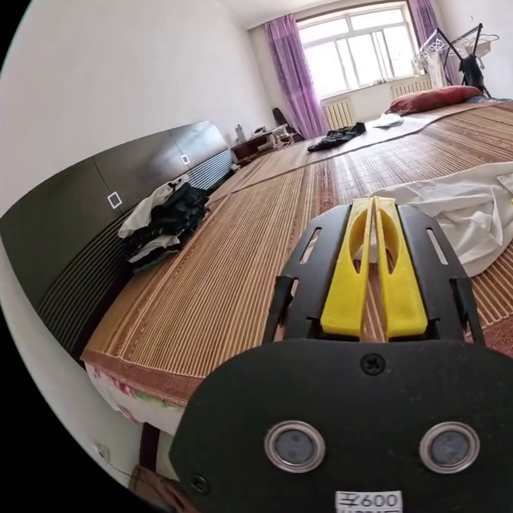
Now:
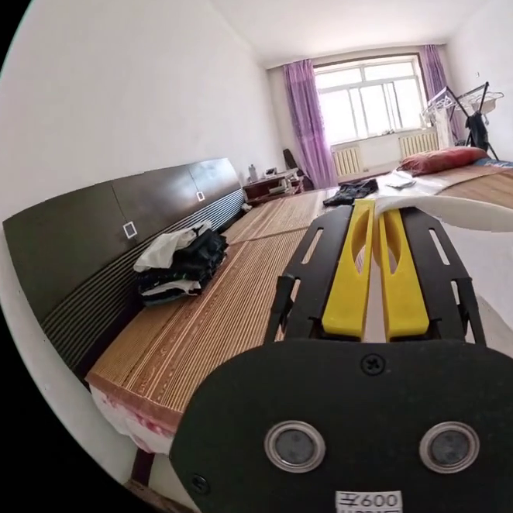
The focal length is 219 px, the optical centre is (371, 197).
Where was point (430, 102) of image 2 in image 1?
[422, 48]
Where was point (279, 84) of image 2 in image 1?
[262, 42]
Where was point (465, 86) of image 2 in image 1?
[458, 30]
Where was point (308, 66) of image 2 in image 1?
[290, 21]
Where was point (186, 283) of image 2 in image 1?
[164, 238]
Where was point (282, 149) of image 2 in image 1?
[271, 108]
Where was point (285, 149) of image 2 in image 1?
[274, 108]
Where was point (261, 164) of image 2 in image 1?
[249, 124]
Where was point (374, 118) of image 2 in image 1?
[365, 68]
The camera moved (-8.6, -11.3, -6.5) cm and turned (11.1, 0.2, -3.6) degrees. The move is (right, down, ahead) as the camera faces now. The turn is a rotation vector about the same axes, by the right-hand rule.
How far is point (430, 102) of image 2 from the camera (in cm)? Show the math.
Same point in image 1: (422, 48)
Lens distortion: too large to triangulate
Depth ≈ 373.3 cm
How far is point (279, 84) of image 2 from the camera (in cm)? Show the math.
Same point in image 1: (262, 42)
Lens distortion: too large to triangulate
Depth ≈ 394.2 cm
